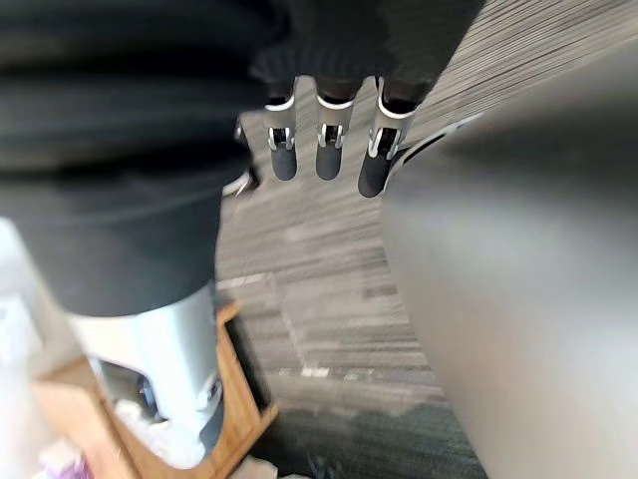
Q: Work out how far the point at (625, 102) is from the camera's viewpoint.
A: It's about 6.0 centimetres away.
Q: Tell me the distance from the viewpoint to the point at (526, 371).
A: The camera is 7.0 centimetres from the point at (526, 371).
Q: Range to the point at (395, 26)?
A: The camera is 6.4 centimetres from the point at (395, 26).
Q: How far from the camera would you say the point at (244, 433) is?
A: It's about 94.6 centimetres away.
